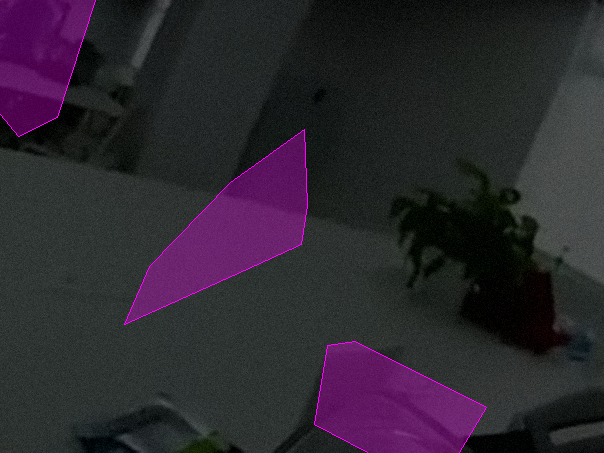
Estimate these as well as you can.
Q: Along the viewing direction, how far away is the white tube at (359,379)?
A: 0.7 feet
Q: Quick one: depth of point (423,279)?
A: 3.5 feet
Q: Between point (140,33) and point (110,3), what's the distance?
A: 2.2 feet
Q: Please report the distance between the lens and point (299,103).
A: 12.0 feet
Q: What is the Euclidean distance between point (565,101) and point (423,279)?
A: 6.2 feet
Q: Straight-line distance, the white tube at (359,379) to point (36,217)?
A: 2.1 feet
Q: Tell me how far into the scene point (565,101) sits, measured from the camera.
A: 7.4 feet
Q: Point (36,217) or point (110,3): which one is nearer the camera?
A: point (36,217)
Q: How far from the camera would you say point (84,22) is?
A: 18.0 feet
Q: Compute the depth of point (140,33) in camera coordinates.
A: 19.4 feet
